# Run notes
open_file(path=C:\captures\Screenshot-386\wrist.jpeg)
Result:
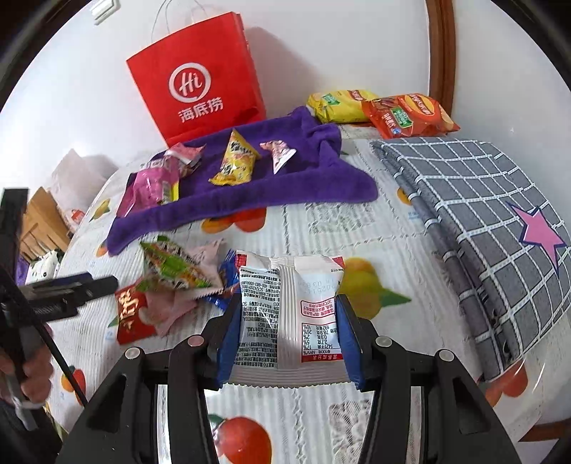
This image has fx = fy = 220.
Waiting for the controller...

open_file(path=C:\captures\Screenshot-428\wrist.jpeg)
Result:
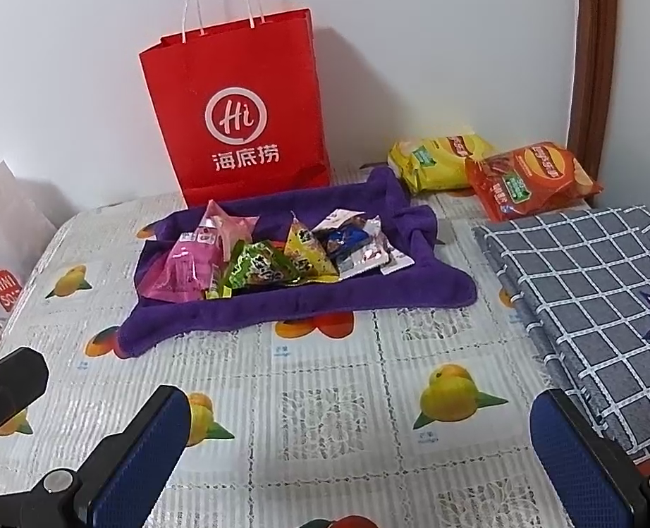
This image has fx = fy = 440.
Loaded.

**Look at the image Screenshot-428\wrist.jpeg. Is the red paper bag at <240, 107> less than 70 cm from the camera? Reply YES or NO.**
YES

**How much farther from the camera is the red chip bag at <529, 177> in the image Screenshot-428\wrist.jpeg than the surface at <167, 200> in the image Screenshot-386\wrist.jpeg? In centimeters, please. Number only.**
26.9

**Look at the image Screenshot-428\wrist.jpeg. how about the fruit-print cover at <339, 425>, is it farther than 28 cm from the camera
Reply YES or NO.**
YES

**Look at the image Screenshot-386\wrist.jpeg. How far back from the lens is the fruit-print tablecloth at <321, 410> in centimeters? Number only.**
12.5

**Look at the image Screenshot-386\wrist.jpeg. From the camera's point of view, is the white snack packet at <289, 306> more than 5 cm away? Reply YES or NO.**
YES

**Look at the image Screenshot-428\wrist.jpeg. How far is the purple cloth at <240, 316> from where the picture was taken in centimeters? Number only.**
45.2

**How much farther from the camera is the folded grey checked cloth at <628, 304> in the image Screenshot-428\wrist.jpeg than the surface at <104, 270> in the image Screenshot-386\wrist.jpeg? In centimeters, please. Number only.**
12.4

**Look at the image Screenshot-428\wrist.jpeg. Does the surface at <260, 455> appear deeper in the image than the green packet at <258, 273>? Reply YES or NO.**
NO

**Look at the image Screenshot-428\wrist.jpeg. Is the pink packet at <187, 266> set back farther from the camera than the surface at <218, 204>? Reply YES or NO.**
NO

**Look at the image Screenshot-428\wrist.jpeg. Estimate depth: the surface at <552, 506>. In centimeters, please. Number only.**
26.4

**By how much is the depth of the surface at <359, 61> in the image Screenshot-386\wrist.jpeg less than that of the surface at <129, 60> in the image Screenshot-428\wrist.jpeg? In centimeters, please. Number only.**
22.7

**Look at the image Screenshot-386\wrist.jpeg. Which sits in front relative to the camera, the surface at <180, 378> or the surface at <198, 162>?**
surface at <180, 378>

